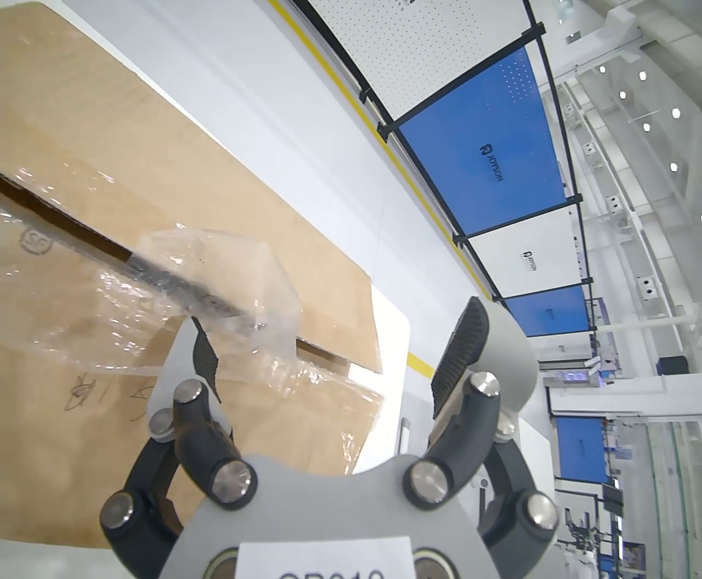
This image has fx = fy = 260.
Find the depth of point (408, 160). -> 2.45 m
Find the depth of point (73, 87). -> 0.14 m
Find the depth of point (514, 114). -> 1.86 m
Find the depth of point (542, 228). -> 2.63 m
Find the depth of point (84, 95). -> 0.14 m
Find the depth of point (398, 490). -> 0.06 m
